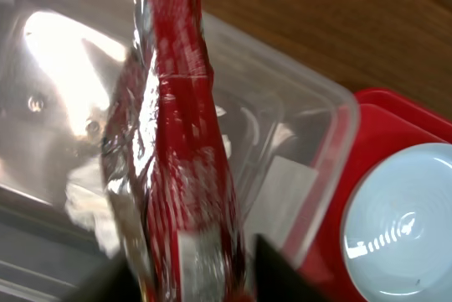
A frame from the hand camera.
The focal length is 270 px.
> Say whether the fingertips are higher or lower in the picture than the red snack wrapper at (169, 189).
Lower.
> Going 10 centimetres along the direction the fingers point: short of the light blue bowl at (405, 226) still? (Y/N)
Y.
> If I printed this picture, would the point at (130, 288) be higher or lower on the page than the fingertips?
Lower.
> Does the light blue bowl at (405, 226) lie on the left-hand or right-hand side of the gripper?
right
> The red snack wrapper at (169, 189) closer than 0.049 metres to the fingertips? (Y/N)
Y.
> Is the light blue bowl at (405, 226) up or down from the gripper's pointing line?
Down.
